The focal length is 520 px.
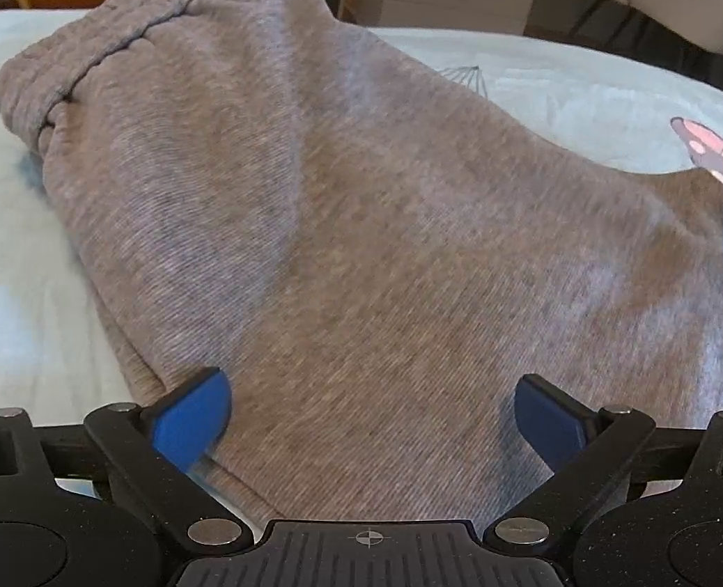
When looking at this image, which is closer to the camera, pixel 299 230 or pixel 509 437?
pixel 509 437

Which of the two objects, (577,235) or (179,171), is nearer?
(179,171)

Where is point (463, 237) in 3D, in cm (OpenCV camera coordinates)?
(4.1, -2.2, 20.6)

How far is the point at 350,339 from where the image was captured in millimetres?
176

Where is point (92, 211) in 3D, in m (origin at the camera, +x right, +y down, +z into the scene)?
(-0.090, -0.026, 0.157)

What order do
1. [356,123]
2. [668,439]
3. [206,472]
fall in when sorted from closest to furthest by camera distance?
[668,439] < [206,472] < [356,123]

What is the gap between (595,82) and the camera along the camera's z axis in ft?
1.242

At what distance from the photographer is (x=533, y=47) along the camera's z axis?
0.407 m

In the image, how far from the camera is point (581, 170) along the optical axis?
0.784ft

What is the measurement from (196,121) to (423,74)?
0.408 ft

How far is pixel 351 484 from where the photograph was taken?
149mm

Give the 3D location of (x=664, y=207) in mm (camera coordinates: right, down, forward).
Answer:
(158, -43, 238)

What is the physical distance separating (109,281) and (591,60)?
1.423 ft

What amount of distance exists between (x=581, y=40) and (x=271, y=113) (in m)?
1.645

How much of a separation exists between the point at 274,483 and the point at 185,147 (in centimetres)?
11.7

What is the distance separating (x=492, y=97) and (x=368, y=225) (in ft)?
0.633

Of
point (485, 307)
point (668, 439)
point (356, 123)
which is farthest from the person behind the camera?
point (356, 123)

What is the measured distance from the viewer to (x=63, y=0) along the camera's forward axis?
132.4 cm

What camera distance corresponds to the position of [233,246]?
173 millimetres

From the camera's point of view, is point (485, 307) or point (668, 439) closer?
point (668, 439)

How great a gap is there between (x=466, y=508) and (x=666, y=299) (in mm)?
132

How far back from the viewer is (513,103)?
1.089ft

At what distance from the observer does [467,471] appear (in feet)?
0.514
